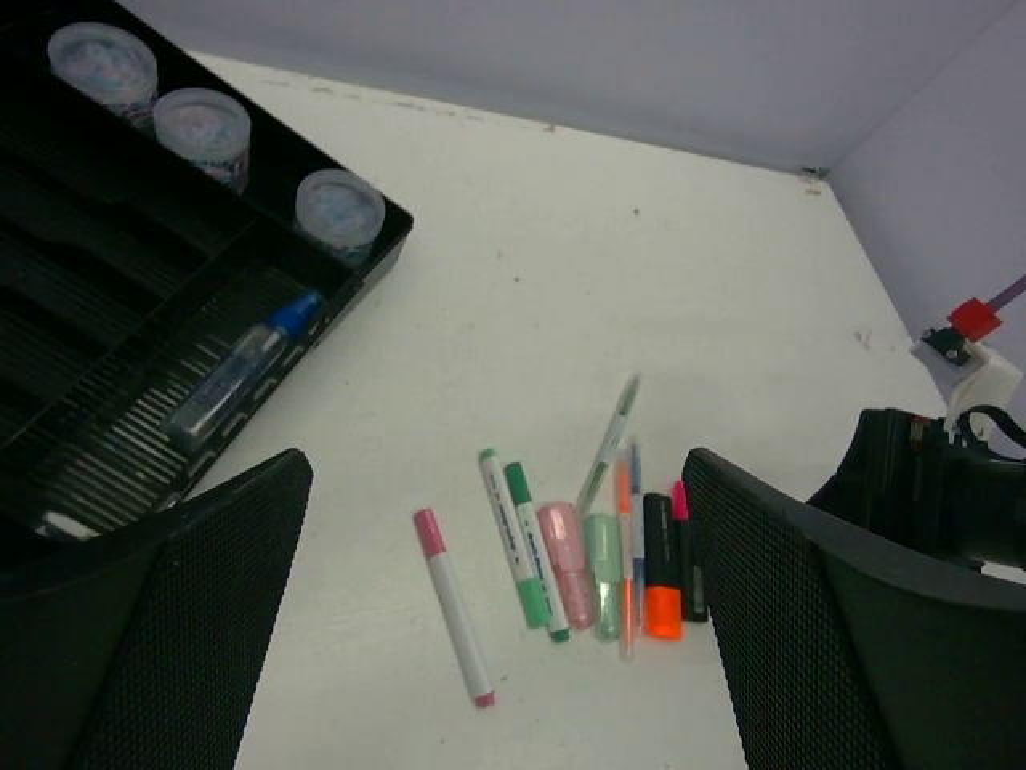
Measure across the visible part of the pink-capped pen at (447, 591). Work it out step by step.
Actual size ~ 12.2 cm
Endpoints: (420, 509), (485, 706)
Size in pixels = sqrt((485 - 420)**2 + (706 - 509)**2) = 207 px
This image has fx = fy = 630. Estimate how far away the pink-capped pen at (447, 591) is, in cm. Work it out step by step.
Distance = focal length * actual size / size in pixels = 630 * 12.2 / 207 = 37.1 cm
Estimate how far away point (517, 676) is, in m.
0.382
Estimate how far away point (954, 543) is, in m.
0.340
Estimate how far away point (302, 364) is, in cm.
41.8
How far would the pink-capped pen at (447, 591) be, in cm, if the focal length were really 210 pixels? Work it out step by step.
Distance = focal length * actual size / size in pixels = 210 * 12.2 / 207 = 12.4 cm
